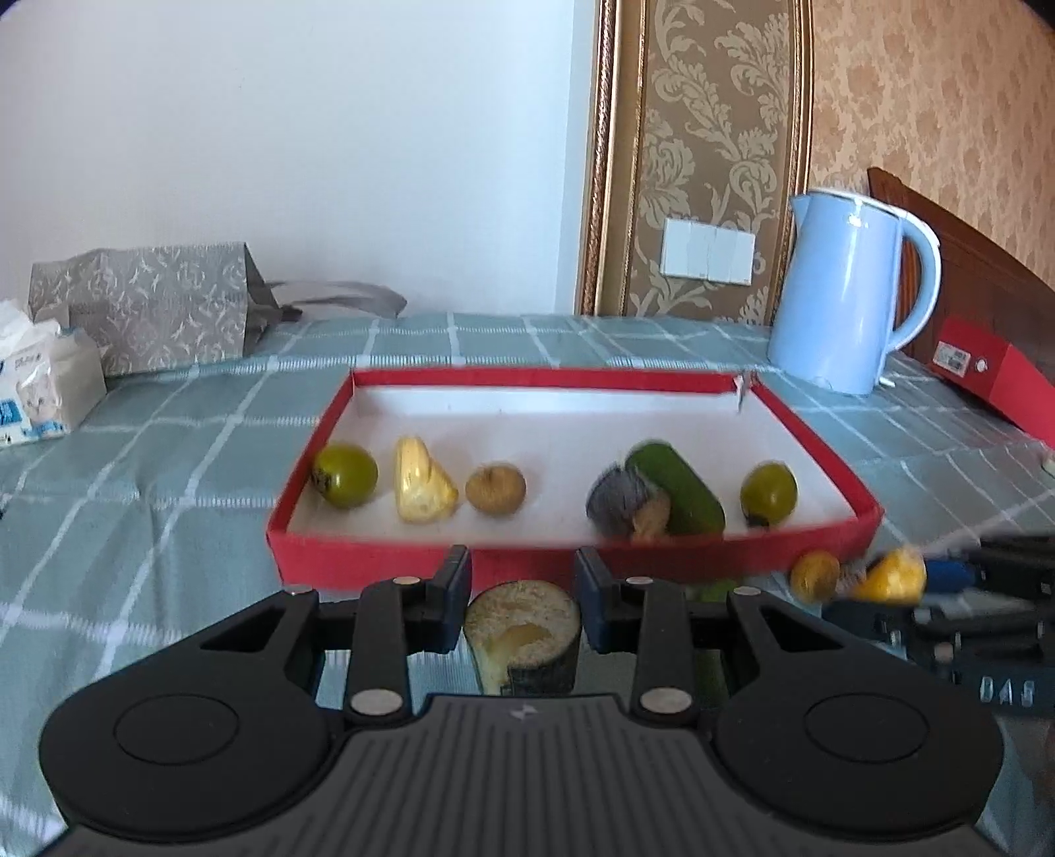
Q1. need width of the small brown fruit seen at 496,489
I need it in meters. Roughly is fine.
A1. 0.03

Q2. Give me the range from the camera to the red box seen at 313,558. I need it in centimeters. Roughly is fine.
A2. 19

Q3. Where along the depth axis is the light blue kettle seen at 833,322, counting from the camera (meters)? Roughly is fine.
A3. 0.47

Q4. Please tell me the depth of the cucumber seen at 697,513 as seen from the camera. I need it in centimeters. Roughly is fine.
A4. 23

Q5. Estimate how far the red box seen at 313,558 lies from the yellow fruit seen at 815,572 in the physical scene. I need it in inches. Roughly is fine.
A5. 9

